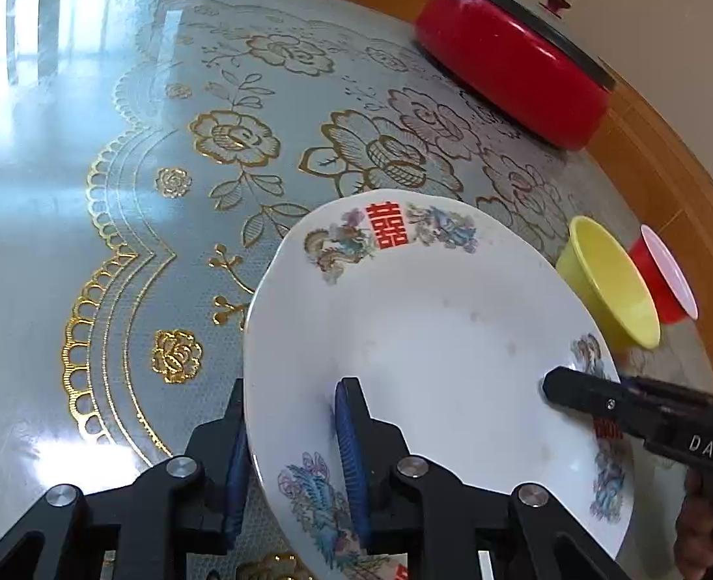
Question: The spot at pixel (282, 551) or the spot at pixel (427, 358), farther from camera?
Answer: The spot at pixel (427, 358).

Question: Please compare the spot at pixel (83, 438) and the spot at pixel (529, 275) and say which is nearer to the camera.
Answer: The spot at pixel (83, 438).

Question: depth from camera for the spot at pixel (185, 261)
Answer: 6in.

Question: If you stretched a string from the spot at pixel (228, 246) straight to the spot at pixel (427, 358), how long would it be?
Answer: 4in.

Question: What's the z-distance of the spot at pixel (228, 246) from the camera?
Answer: 7in.

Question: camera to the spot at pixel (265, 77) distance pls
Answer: 11in.

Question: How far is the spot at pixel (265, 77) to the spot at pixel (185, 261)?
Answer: 8in.

